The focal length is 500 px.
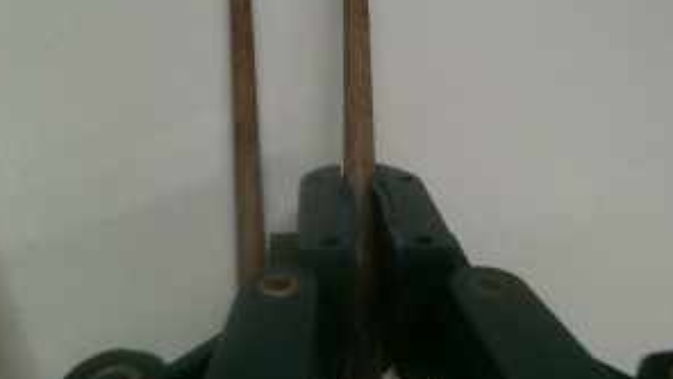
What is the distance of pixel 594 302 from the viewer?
13.3 cm

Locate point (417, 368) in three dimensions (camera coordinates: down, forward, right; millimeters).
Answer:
(29, 82, 13)

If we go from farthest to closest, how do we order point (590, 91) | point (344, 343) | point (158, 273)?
point (590, 91), point (158, 273), point (344, 343)

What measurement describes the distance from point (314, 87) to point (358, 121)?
0.059 feet

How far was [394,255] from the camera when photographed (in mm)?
79

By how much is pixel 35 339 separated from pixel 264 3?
0.308ft

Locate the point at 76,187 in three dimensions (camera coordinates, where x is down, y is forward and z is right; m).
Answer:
(0.000, 0.100, -0.054)

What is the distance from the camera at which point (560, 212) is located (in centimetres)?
13.8

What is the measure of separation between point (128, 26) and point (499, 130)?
3.97 inches

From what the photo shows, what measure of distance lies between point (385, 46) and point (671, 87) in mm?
104

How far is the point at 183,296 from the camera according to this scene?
0.100 meters

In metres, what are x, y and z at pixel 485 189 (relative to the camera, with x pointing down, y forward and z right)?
(0.000, 0.133, 0.039)

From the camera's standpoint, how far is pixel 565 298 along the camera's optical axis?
13.1 cm

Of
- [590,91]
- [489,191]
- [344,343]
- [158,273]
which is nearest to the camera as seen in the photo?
[344,343]

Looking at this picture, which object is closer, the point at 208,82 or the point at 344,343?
the point at 344,343

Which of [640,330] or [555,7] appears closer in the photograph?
[640,330]

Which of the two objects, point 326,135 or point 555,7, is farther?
point 555,7

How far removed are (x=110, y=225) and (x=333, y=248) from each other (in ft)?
0.172

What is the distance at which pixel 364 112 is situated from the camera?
4.59 inches

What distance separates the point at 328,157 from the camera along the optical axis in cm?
11.4

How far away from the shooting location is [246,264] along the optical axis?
10.4cm

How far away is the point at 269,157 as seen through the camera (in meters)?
0.115

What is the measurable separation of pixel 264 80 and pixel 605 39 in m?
0.118
